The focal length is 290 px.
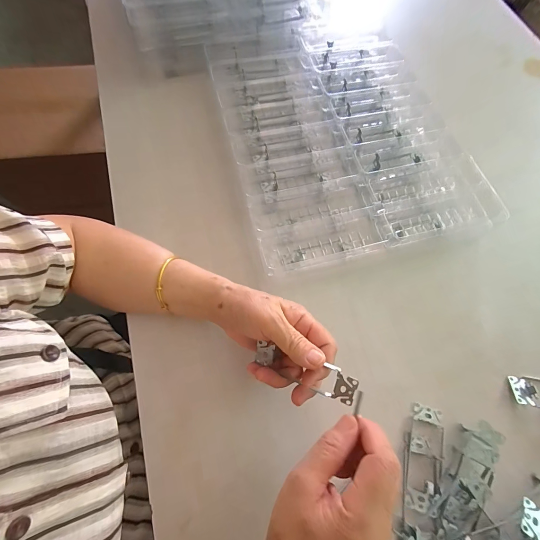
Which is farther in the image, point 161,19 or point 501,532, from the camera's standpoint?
point 161,19

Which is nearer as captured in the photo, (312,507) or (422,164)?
(312,507)

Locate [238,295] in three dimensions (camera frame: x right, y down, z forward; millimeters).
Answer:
(-33, 27, 307)

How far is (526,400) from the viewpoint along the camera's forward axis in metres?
0.345

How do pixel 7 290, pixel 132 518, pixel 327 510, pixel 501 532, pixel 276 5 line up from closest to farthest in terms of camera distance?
pixel 327 510, pixel 7 290, pixel 501 532, pixel 132 518, pixel 276 5

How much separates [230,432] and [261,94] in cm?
50.4

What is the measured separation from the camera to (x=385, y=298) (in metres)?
0.397

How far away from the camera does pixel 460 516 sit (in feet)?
0.994

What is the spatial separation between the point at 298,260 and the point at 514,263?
0.309 m

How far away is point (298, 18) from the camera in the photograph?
19.90 inches

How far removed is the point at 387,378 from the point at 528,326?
0.683ft

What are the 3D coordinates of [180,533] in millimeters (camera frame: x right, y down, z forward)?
(-92, 272, 298)

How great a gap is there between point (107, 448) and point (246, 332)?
0.495ft

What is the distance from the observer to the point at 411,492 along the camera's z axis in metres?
0.308

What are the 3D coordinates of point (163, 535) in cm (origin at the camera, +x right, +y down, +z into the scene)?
(-11.0, 27.3, 29.7)

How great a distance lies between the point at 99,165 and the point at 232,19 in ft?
1.785

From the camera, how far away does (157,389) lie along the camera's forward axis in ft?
1.150

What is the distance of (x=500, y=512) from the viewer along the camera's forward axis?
30.2cm

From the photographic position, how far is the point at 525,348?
37.4 cm

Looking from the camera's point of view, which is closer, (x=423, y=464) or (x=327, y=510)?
(x=327, y=510)

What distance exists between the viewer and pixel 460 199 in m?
0.417

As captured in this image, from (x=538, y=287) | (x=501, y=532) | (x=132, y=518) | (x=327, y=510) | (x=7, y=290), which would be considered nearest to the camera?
(x=327, y=510)

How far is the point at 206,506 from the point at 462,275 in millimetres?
427
